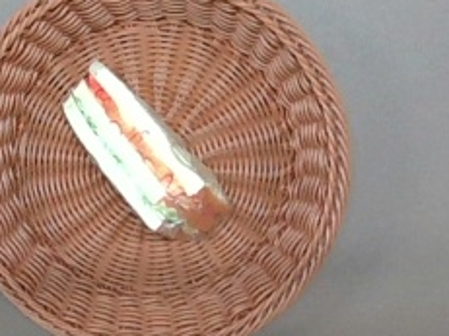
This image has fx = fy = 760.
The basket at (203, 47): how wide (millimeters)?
291 millimeters or so.

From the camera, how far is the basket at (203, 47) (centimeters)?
Roughly 57 centimeters from the viewpoint.

